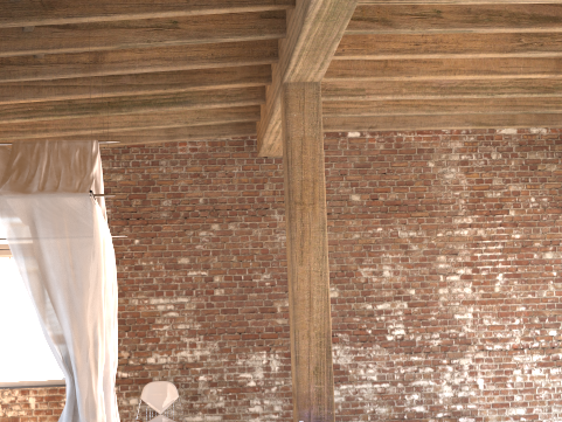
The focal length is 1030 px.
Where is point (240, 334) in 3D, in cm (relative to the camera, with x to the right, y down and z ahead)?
(-41, 125, 1032)

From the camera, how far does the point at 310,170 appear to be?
7.98 m

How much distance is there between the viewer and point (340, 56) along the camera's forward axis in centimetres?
841

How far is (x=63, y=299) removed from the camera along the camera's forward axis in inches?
266

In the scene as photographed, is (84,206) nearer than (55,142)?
Yes

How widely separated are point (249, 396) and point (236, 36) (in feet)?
13.1

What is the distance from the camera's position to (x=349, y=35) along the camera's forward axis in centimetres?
844

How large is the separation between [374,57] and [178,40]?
5.57 ft

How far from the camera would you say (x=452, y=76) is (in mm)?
9090

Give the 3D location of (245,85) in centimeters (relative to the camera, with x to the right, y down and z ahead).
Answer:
(-31, -106, 894)

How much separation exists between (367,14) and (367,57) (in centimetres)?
65

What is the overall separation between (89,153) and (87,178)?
0.50 meters

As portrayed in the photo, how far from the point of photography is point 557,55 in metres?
8.64

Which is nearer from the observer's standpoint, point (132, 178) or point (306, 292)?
point (306, 292)

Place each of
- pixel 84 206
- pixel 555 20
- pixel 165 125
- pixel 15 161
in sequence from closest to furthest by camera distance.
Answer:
pixel 84 206 < pixel 15 161 < pixel 555 20 < pixel 165 125

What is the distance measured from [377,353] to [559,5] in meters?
4.00

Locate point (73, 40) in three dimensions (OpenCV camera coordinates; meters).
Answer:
(-1.51, -1.23, 7.60)

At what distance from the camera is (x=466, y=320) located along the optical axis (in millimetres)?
10580

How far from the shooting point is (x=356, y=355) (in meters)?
10.4

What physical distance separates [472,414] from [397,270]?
1.66 meters

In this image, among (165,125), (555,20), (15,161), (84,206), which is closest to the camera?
(84,206)

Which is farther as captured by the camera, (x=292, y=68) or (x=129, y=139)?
(x=129, y=139)

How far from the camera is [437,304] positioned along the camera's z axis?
34.7ft
